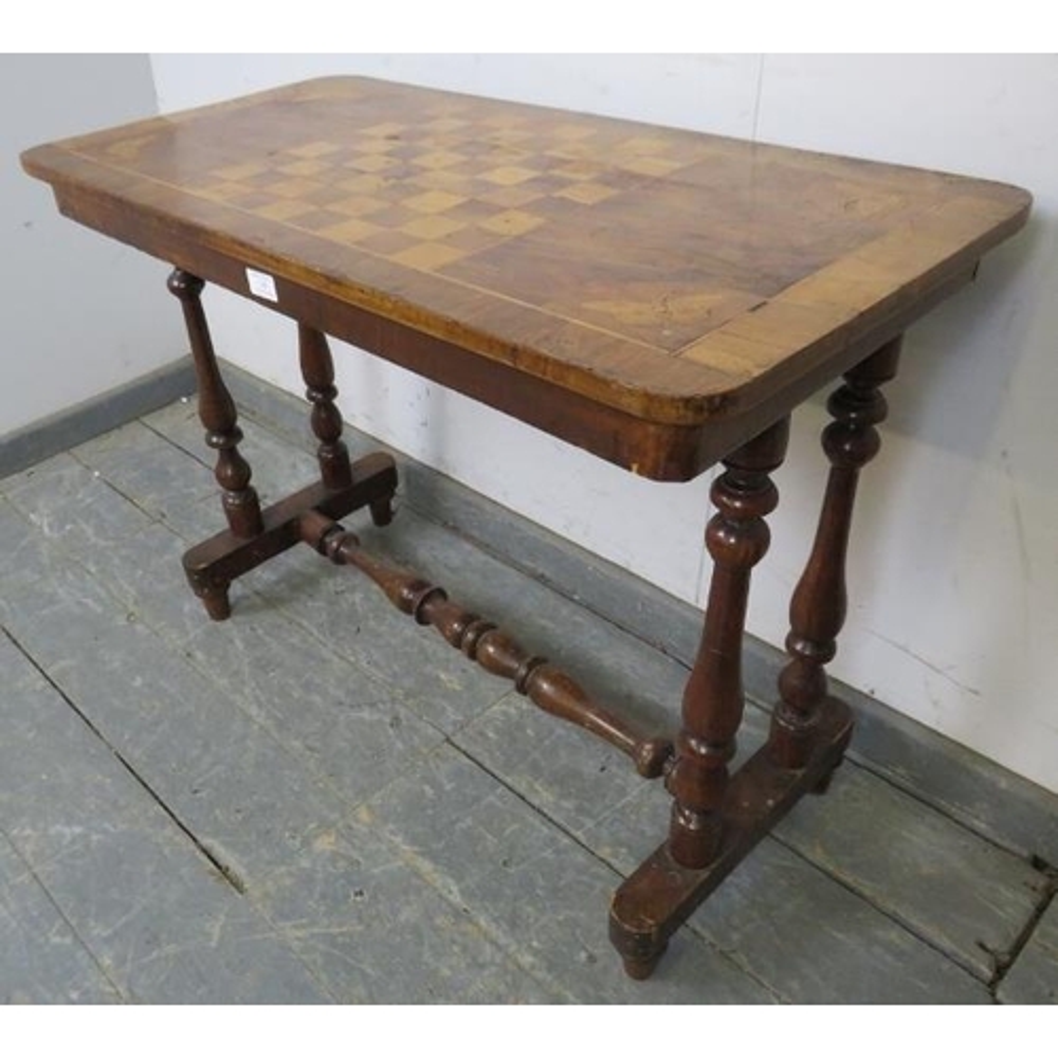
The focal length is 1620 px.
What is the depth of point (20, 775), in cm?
190.0
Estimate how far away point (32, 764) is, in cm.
191.5
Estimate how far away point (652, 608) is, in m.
2.06
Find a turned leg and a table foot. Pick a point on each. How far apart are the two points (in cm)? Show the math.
Turned leg: at (722, 648), depth: about 150.0 cm
Table foot: at (737, 841), depth: about 168.0 cm
Offset across the image: about 21.7 cm
Depth offset = 168.0 - 150.0 = 18.0 cm
Total distance = sqrt(offset across the image^2 + depth offset^2) = sqrt(21.7^2 + 18.0^2) = 28.2 cm
